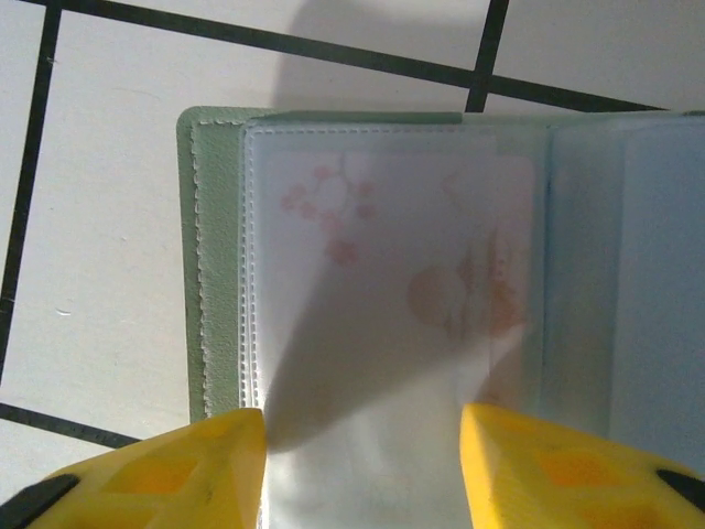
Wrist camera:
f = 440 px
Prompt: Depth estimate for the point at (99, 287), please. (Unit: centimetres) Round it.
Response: approx. 10 cm

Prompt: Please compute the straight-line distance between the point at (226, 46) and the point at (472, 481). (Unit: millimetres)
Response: approx. 106 mm

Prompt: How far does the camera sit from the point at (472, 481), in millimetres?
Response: approx. 85 mm

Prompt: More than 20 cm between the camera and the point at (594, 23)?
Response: no

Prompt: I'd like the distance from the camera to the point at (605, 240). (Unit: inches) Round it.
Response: approx. 4 in

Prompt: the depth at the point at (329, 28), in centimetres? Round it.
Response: approx. 10 cm

